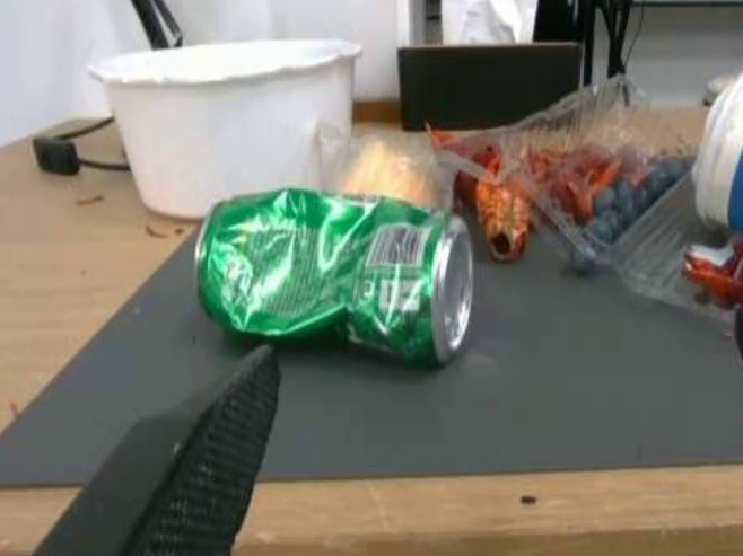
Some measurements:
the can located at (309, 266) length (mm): 145
